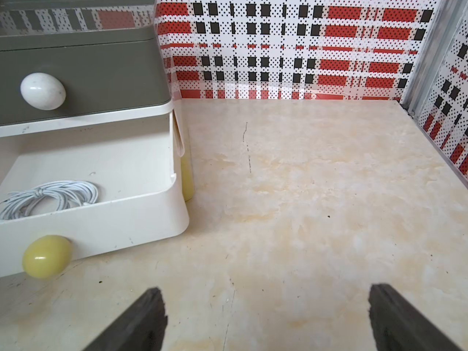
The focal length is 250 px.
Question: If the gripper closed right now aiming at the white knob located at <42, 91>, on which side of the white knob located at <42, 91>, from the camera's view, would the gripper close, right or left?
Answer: right

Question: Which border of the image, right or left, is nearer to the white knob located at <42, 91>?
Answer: left

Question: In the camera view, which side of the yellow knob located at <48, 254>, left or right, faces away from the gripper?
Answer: left

